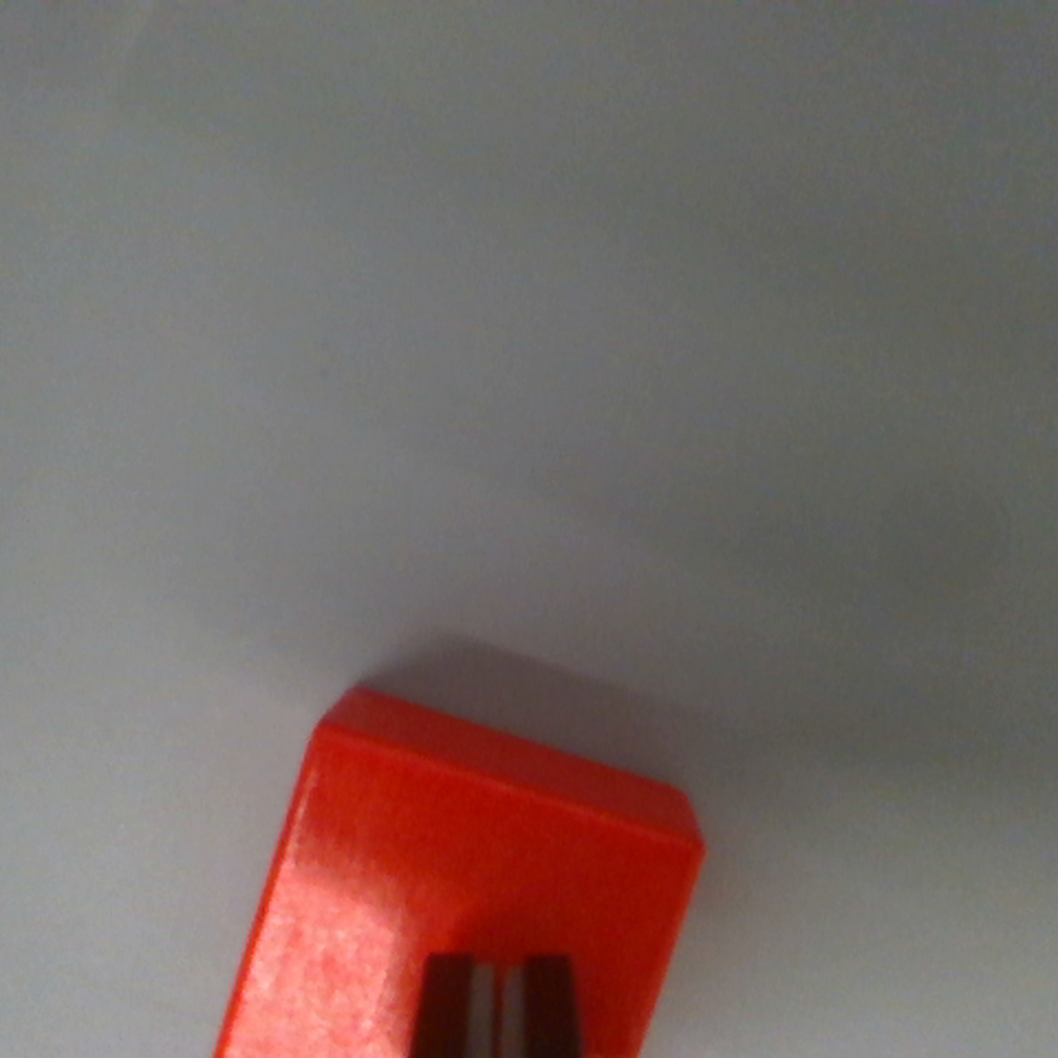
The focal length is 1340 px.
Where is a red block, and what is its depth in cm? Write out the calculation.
Position in the image: (441, 832)
Opposite edges: (271, 867), (659, 986)
Apparent span = sqrt((659 - 271)**2 + (986 - 867)**2) = 406 px
Physical span ~ 4.4 cm
Depth = focal length * physical span / apparent span = 1340 * 4.4 / 406 = 14.5 cm
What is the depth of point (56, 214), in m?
0.16
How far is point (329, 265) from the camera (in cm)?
16.2
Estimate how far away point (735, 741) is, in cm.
16.3
